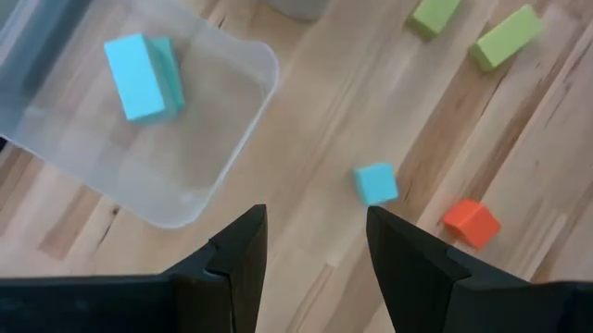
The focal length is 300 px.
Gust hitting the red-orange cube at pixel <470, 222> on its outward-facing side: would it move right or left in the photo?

Left

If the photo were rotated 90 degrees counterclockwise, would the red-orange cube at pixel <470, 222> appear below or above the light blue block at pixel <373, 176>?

Above

